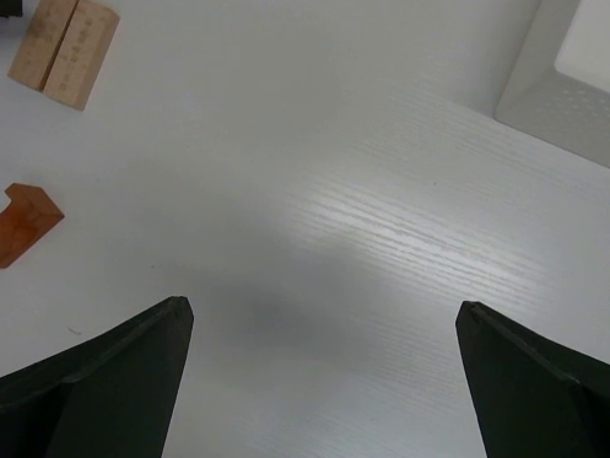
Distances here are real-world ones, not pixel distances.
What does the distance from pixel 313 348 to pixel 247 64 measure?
212mm

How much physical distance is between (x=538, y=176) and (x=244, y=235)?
0.216m

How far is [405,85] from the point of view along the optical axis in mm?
349

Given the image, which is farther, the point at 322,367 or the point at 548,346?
the point at 322,367

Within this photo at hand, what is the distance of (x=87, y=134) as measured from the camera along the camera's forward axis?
14.36 inches

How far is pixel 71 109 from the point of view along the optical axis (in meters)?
0.366

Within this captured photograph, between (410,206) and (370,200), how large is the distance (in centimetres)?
2.9

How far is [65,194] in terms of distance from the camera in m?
0.365

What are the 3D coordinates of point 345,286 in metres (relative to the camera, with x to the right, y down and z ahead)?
(0.029, 0.042, 0.348)

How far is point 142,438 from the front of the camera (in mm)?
112

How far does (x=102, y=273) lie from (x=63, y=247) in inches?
1.39

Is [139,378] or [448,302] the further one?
[448,302]

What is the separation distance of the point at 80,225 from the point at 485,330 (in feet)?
1.061

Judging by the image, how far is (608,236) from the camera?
334mm

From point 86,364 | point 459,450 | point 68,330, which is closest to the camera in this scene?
point 86,364

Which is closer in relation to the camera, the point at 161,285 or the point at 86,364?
the point at 86,364

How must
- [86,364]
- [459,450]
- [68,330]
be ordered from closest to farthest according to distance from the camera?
[86,364] < [459,450] < [68,330]

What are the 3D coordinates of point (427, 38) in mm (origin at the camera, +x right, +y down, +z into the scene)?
(89, -138, 348)

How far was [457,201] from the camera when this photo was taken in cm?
34.3

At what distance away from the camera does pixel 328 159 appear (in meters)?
0.351

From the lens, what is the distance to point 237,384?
0.352 meters

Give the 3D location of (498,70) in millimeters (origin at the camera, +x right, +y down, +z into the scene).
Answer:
(140, -114, 344)

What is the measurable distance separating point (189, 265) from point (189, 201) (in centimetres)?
4.7
